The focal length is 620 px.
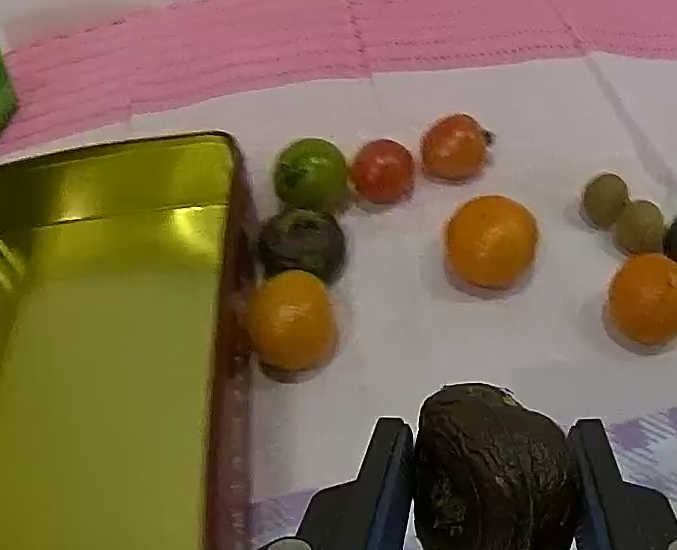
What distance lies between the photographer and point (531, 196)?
293 millimetres

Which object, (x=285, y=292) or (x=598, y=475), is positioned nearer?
(x=598, y=475)

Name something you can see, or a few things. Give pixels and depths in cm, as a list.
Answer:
- dark wrinkled passion fruit (492, 489): 9.5 cm
- green fruit (310, 172): 27.8 cm
- pink mat (495, 21): 39.9 cm
- gold tin (34, 359): 26.6 cm

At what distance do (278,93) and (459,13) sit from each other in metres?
0.15

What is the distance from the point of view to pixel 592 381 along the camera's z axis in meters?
0.23

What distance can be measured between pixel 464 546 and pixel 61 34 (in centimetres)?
50.5

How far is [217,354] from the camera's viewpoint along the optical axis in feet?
0.67

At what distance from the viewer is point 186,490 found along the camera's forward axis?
8.79 inches

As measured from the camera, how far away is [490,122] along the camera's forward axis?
1.082 feet

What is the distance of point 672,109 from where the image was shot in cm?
32.6

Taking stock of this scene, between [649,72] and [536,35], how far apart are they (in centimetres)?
8.1

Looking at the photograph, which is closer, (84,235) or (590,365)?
(590,365)

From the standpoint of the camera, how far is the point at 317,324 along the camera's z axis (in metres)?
0.24

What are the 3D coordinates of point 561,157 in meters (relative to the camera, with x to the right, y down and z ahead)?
(0.116, -0.063, 0.307)

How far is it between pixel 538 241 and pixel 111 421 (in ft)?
0.68

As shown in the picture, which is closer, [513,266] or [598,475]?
[598,475]

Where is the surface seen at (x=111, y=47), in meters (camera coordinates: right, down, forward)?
(-0.182, -0.169, 0.430)

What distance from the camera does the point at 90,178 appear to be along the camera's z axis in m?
0.29
